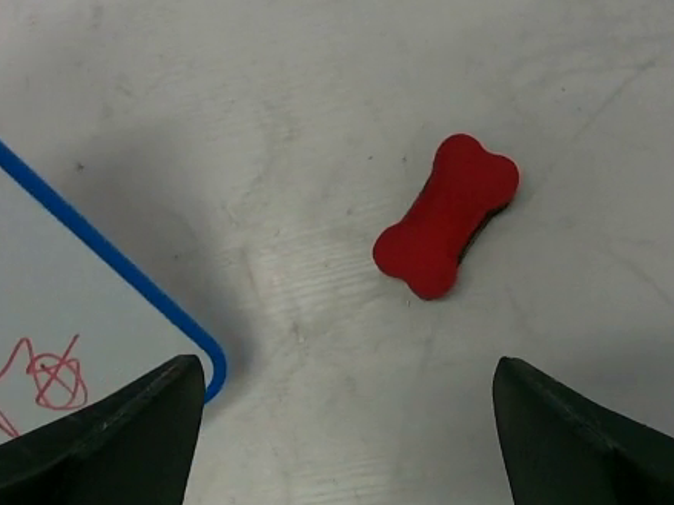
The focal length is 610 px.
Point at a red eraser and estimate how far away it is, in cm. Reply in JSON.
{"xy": [472, 181], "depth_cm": 26.5}
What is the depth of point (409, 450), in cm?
28.1
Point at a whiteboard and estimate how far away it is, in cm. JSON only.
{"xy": [5, 318], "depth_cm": 23.0}
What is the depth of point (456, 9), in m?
0.29
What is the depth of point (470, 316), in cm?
28.1
